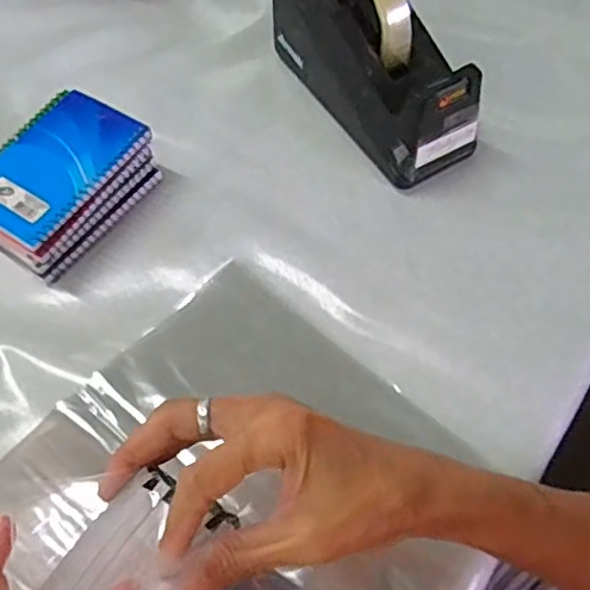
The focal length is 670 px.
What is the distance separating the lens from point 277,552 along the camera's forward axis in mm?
268

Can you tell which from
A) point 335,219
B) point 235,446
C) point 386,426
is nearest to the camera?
point 235,446

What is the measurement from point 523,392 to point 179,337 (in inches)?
9.55

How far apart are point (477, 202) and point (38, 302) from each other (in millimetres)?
352

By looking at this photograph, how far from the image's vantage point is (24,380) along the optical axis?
1.513 feet

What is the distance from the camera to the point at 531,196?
541mm

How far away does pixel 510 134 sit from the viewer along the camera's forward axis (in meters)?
0.576

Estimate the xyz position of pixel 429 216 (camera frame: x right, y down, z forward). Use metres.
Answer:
(0.108, -0.063, 0.543)

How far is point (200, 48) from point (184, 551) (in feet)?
1.654

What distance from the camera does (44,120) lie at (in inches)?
20.52

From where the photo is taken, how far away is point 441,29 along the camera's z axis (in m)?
0.637

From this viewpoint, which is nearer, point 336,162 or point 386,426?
point 386,426

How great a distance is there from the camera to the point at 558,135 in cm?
57.2

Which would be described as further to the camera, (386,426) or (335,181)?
(335,181)

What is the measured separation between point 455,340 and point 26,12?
53.6cm

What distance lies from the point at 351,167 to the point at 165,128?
0.547 ft

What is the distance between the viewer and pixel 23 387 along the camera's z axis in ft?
1.506

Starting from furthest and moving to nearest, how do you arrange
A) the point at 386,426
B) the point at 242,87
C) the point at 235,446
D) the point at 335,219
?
the point at 242,87, the point at 335,219, the point at 386,426, the point at 235,446

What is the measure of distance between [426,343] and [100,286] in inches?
9.67

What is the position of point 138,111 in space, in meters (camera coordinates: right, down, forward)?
(-0.140, -0.165, 0.597)

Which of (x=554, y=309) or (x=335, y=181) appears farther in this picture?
(x=335, y=181)

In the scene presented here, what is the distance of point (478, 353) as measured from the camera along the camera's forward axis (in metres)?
0.476

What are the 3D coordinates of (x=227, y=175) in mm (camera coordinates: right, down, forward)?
(-56, -99, 555)
